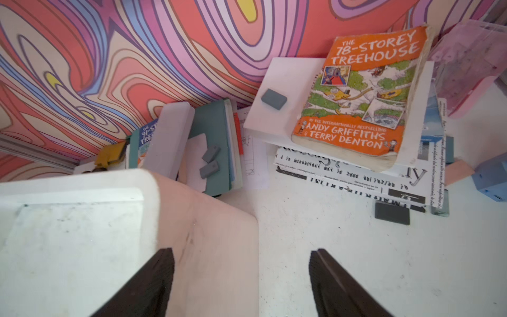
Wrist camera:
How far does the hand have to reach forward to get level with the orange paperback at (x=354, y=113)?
7.5 inches.
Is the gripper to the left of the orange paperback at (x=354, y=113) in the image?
Yes.
